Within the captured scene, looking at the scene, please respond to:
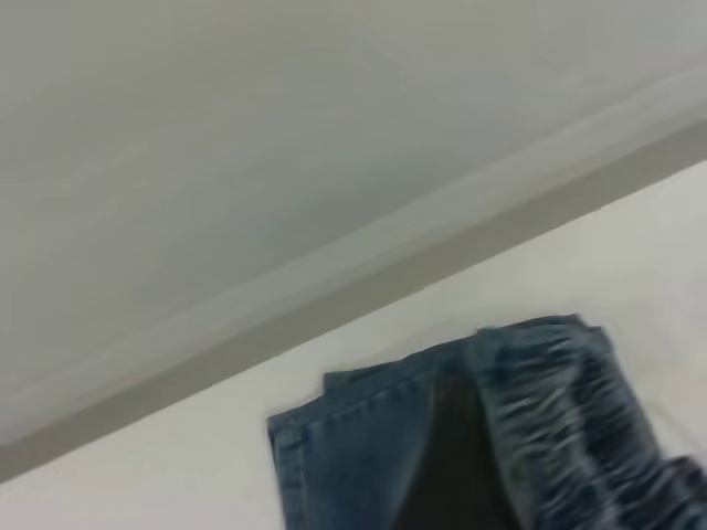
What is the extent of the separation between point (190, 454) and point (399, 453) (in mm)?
164

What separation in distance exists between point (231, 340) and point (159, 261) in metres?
0.134

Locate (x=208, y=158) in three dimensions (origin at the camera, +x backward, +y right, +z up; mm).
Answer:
(-408, -92, 69)

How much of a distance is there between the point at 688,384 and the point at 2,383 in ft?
1.735

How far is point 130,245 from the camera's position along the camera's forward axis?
44.7cm

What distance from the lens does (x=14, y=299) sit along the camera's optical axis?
0.442 meters

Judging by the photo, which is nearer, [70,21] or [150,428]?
[70,21]

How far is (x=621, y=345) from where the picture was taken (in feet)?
1.779

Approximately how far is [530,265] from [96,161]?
0.355 meters

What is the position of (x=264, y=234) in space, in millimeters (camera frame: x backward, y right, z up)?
(-505, -72, 28)

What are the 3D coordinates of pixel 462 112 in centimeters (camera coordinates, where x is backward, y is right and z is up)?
(-49.1, 7.3, 11.6)

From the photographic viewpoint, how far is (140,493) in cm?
52.9

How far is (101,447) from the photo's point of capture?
54.3cm

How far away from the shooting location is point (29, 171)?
1.173 feet

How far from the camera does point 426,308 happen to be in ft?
1.855

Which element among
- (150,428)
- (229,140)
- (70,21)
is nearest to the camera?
(70,21)

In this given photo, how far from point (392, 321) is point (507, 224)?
14.4 centimetres

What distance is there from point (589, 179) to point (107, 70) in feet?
1.465

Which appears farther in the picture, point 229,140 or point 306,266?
point 306,266

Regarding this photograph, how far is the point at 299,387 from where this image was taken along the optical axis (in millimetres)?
549

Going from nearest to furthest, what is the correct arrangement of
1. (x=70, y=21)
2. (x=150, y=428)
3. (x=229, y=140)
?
(x=70, y=21) → (x=229, y=140) → (x=150, y=428)

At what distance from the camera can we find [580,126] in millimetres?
579

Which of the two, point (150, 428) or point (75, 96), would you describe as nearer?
point (75, 96)
